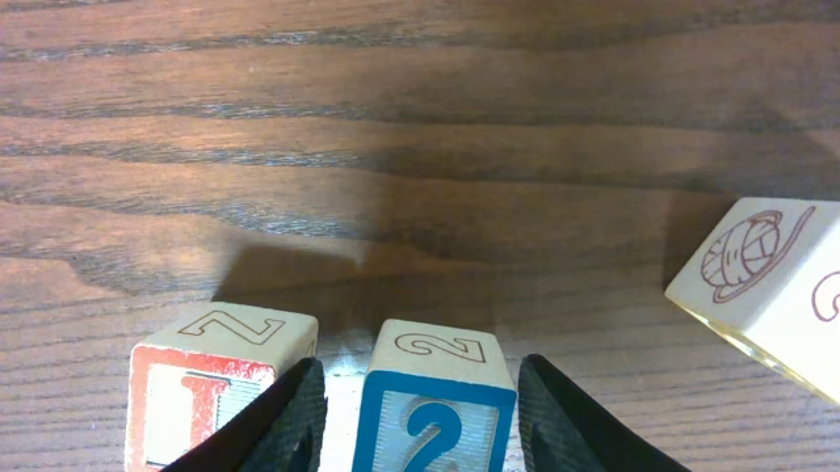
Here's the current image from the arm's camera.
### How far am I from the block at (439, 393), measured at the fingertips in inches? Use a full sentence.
The straight-line distance between the gripper tips and the block at (439, 393) is 0.6 inches.

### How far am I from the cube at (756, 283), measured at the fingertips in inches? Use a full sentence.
The straight-line distance between the gripper tips and the cube at (756, 283) is 2.8 inches.

